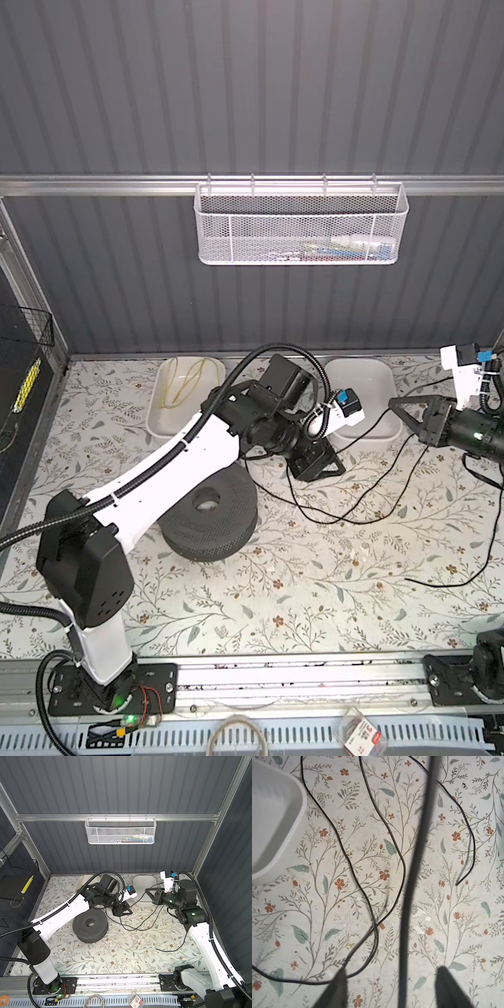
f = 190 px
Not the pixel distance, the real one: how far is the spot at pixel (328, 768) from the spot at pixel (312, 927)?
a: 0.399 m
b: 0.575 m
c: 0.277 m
c

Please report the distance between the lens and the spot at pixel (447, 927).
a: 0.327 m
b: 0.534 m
a

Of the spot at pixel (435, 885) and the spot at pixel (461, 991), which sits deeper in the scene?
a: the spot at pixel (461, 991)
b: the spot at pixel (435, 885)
b

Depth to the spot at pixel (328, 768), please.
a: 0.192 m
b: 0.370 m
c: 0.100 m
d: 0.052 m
b

